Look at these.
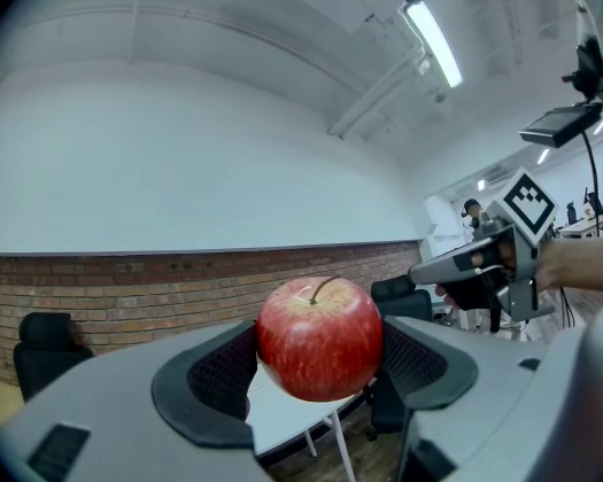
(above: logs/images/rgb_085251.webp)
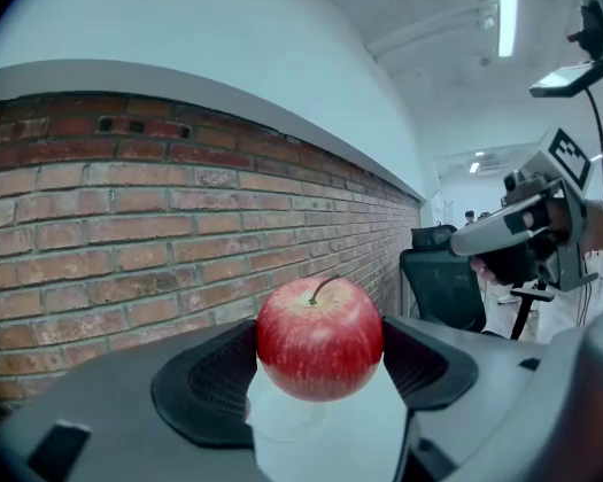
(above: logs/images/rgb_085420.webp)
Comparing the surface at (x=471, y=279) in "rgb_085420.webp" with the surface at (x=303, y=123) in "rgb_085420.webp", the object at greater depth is the surface at (x=471, y=279) in "rgb_085420.webp".
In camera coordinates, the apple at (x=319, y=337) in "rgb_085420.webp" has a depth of 7 cm.
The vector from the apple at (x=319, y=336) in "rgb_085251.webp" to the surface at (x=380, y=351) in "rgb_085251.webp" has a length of 4 cm.
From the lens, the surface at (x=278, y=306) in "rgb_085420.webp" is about 8 cm away.
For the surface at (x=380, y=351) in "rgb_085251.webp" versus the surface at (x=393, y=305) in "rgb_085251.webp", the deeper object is the surface at (x=393, y=305) in "rgb_085251.webp".
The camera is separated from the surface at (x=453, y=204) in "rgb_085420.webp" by 278 cm.
